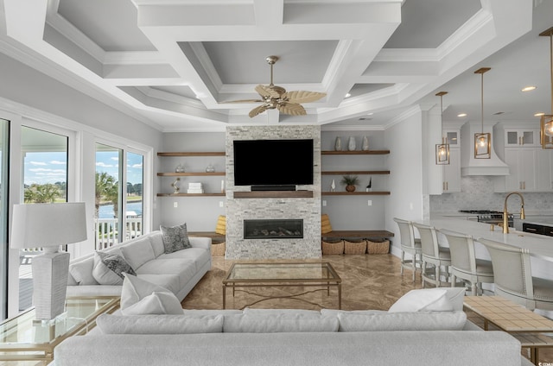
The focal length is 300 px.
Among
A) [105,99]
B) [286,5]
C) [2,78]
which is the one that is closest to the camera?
[286,5]

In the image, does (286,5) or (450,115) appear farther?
(450,115)

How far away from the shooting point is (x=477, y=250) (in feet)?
12.5

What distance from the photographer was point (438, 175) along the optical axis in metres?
4.89

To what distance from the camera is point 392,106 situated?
4.57 metres

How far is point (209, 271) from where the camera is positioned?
496 centimetres

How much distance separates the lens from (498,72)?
3506 millimetres

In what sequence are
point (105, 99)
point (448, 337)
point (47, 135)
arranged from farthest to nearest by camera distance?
point (105, 99)
point (47, 135)
point (448, 337)

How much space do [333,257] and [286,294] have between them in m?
2.27

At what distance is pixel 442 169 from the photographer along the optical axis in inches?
210

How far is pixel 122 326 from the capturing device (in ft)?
4.90

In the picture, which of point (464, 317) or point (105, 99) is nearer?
point (464, 317)

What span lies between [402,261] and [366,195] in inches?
85.4

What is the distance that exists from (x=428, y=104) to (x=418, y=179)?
1218 millimetres

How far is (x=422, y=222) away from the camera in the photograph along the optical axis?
4508 mm

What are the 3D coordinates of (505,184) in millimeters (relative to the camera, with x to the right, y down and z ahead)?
(4775, 27, 6152)

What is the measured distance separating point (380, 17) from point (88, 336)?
8.78ft

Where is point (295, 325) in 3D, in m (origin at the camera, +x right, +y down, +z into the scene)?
(0.10, 0.75, 1.54)

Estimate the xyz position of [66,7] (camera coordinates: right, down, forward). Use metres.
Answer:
(-1.66, -1.39, 2.34)

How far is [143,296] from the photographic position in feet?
6.29

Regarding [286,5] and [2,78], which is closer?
[286,5]

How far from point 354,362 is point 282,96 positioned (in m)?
2.52

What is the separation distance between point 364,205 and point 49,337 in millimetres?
5808
